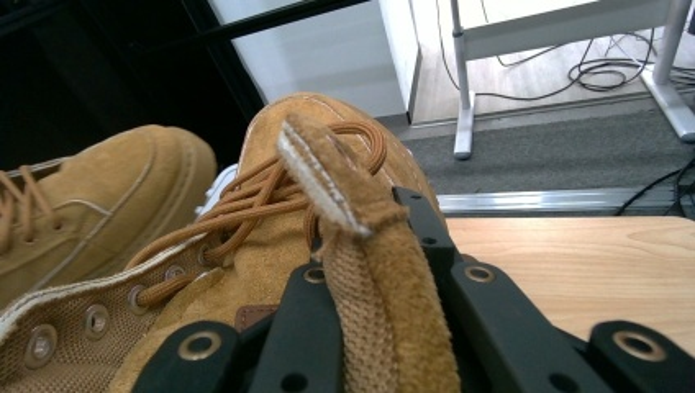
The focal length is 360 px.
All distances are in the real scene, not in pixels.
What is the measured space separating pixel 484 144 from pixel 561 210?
457mm

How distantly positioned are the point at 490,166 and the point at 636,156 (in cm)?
47.4

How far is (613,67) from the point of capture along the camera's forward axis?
1.605m

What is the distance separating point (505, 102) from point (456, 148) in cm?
41.0

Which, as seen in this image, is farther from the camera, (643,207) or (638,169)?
(638,169)

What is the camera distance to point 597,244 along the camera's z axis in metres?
0.406

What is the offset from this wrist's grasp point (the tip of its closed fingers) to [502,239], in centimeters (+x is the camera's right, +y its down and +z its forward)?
(18.8, 4.9, 33.7)

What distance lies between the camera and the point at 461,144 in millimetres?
1516

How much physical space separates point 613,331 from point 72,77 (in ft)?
4.899

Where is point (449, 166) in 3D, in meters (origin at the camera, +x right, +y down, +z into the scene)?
(0.430, -0.124, 1.487)

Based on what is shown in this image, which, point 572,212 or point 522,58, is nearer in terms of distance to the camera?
point 572,212

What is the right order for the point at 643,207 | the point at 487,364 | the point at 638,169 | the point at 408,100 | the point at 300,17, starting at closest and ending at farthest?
the point at 487,364 < the point at 300,17 < the point at 643,207 < the point at 638,169 < the point at 408,100

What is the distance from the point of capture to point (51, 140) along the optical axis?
3.602ft

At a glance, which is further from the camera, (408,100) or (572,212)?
(408,100)

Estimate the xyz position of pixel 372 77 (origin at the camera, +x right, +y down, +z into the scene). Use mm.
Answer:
(121, -548, 1648)

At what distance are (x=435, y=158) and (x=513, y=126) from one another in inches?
14.30

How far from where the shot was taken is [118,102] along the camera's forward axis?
127.9 cm

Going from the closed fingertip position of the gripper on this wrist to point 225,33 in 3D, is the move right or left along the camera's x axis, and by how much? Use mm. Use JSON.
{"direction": "left", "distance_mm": 382}

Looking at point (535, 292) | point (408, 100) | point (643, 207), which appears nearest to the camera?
point (535, 292)

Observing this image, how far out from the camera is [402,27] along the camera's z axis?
1.759 meters

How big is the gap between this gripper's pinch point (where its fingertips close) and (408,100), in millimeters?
1762

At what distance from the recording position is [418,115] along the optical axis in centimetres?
181.5

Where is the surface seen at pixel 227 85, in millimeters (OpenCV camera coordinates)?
(-424, -390, 1258)

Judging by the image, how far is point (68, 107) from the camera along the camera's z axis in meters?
1.139

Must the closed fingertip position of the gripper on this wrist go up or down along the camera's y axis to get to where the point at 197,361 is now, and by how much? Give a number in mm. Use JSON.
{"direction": "down", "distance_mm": 19}

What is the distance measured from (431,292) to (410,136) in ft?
5.581

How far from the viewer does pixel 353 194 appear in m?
0.074
